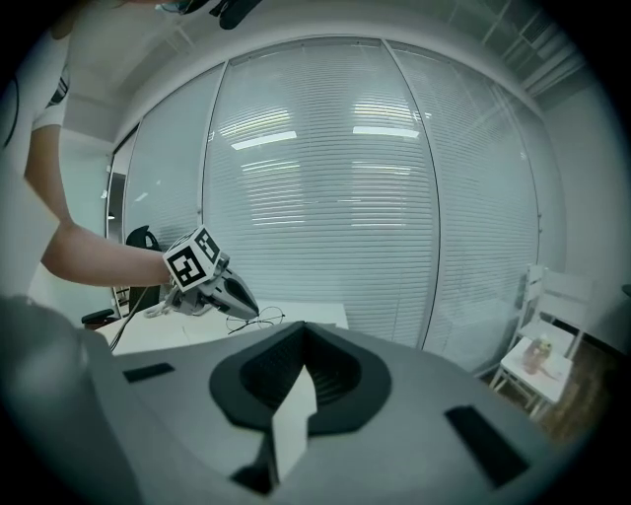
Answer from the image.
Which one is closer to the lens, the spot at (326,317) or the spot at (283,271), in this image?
the spot at (326,317)
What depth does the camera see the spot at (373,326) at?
60.6 centimetres
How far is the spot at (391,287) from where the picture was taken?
58.1 centimetres
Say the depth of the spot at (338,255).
59.3 centimetres
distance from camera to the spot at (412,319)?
58.0 centimetres
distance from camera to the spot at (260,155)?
59.0 centimetres
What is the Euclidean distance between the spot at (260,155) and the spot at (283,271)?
53.7 centimetres
